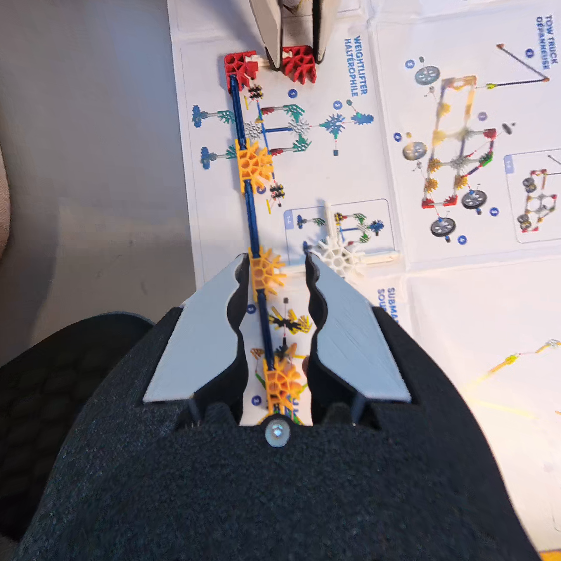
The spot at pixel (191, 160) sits 6.5 inches from the camera.
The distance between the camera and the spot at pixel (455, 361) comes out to 6.4 inches.
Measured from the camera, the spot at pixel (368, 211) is 6.6 inches away.
